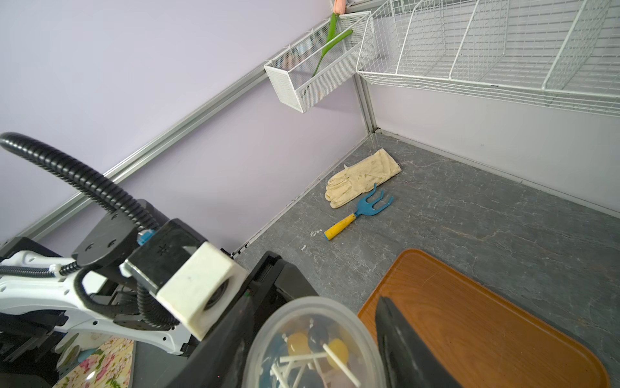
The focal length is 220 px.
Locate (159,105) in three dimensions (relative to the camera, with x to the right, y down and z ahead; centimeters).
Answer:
(-36.5, -18.5, 51.9)

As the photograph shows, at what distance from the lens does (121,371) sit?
605mm

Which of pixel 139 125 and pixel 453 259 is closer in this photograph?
pixel 453 259

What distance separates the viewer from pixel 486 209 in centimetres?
50.1

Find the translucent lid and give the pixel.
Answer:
(301, 307)

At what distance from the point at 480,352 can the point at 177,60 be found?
0.81 meters

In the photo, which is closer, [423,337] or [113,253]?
[113,253]

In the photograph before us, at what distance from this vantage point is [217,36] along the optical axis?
528 millimetres

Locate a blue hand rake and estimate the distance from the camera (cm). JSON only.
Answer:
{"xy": [355, 214], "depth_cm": 62.9}

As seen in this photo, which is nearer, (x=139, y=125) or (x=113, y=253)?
(x=113, y=253)

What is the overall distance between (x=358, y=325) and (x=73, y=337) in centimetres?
103.0

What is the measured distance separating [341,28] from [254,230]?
0.66 meters

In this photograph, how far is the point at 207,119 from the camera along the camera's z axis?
577 mm

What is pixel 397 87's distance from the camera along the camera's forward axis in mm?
677

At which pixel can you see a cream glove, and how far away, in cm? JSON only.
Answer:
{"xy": [362, 178], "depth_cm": 70.5}

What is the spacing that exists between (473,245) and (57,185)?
0.91m

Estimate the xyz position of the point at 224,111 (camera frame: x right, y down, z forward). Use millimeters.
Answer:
(-237, -196, 593)

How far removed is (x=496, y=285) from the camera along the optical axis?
407mm

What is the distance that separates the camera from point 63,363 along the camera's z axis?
67.1 centimetres

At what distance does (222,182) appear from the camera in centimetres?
65.8
